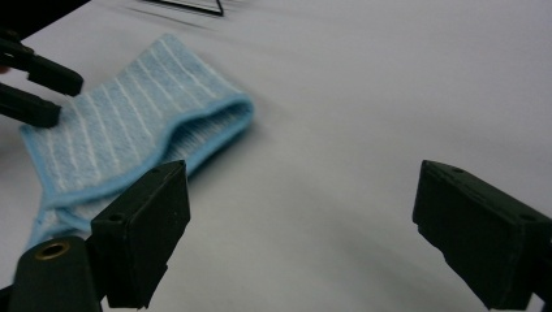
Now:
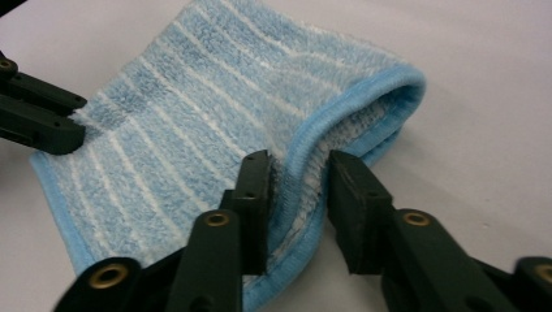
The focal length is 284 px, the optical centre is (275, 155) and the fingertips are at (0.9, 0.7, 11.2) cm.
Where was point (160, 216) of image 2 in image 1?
[95, 168]
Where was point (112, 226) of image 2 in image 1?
[68, 176]
